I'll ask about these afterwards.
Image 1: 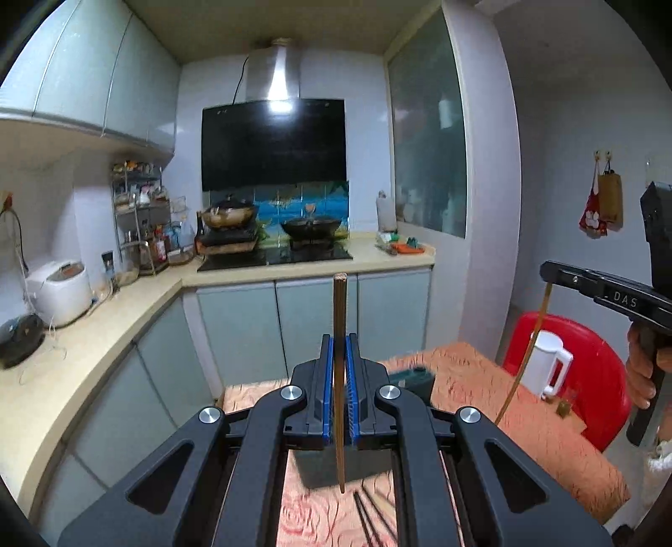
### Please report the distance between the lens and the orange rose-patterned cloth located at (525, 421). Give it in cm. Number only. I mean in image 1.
36.0

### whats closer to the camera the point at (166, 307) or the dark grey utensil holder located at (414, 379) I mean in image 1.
dark grey utensil holder located at (414, 379)

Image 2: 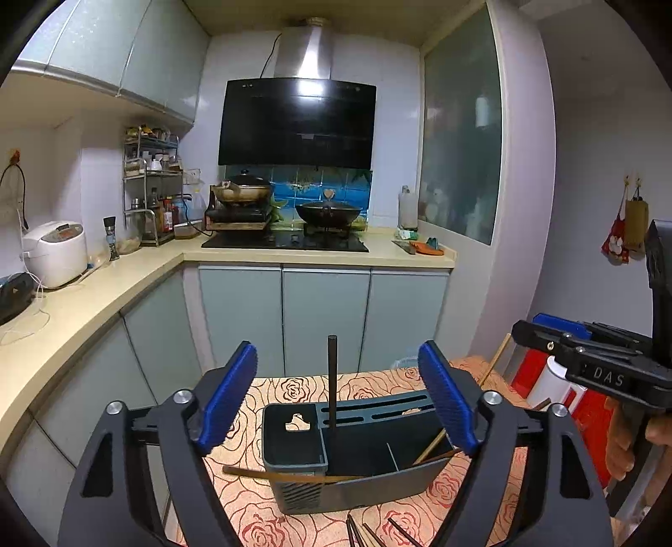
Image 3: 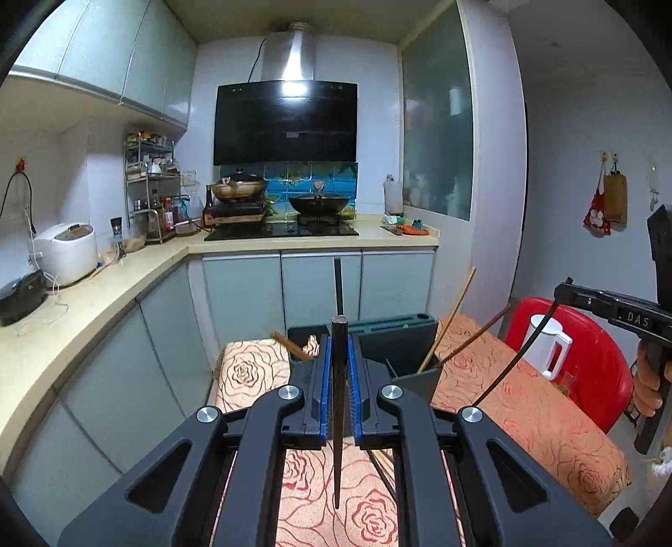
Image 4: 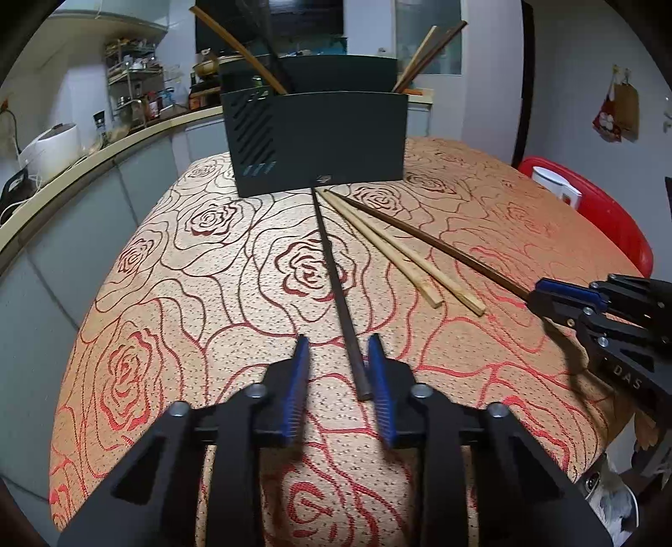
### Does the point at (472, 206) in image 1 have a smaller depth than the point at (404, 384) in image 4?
no

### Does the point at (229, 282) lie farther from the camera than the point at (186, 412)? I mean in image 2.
yes

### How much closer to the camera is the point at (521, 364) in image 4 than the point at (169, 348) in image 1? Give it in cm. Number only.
72.5

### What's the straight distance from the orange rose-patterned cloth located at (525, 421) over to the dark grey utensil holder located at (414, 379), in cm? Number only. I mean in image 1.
31.7

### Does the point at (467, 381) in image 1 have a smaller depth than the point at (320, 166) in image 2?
yes

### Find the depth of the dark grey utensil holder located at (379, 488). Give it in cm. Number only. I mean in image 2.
22.0

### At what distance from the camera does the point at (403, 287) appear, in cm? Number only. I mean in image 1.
121.4

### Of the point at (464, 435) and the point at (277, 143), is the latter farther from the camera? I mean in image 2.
yes

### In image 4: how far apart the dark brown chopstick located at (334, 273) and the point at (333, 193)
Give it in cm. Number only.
13.4

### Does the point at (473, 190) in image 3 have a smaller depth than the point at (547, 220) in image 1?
yes

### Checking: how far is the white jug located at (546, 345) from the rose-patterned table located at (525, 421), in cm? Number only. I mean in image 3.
47.0

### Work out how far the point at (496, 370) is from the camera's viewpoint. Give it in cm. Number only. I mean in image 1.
53.1

